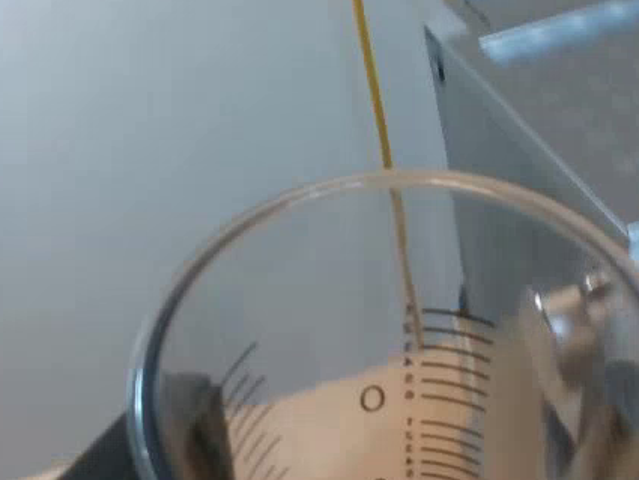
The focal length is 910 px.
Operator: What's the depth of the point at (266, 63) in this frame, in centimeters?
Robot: 104.0 centimeters.
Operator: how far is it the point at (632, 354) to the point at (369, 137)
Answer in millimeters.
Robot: Around 1010 millimeters.
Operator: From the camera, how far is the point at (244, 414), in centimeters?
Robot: I'd say 11.4 centimeters.
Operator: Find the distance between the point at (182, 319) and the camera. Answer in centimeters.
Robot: The point at (182, 319) sits about 9.9 centimeters away.
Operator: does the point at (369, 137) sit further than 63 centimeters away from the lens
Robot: yes
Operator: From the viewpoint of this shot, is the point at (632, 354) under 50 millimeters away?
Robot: no
